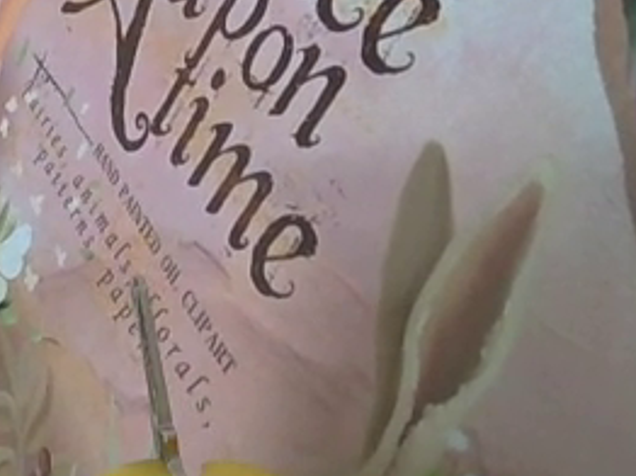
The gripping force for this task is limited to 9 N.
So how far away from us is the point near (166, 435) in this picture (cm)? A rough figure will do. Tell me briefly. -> 12cm, roughly.
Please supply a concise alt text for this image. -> Storybook-style printed artwork with long animal ears
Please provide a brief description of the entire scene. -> The view is a tilted close-up of a printed, painted design with a soft pink background, large decorative lettering and smaller lines of text. A pair of long animal ears, resembling those of a rabbit, rises at the lower right, and pale flowers appear along the left side. A slender metallic object extends upward from the bottom edge, close to rounded yellow shapes.
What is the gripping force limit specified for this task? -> The gripping force limit is 9 N.
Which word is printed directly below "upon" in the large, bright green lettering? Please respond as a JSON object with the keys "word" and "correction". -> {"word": "time", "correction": "The large lettering is dark brown, not bright green."}
